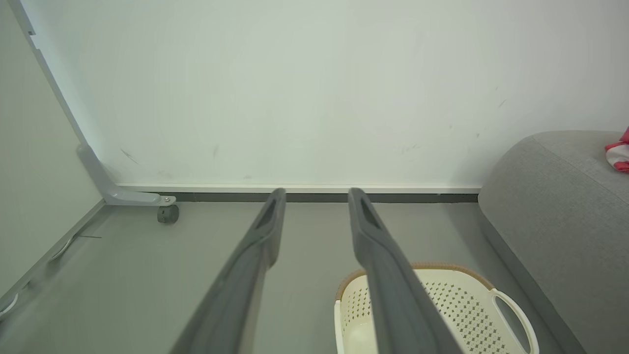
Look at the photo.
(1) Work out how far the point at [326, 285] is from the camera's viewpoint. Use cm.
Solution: Depth: 61.3 centimeters.
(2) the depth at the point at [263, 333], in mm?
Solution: It's roughly 483 millimeters from the lens.
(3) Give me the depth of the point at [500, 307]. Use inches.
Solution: I'd estimate 16.5 inches.
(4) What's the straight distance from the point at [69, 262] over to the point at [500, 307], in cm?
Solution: That's roughly 108.8 centimeters.
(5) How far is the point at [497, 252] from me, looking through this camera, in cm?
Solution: Approximately 64.4 centimeters.
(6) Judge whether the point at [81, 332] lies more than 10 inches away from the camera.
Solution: Yes
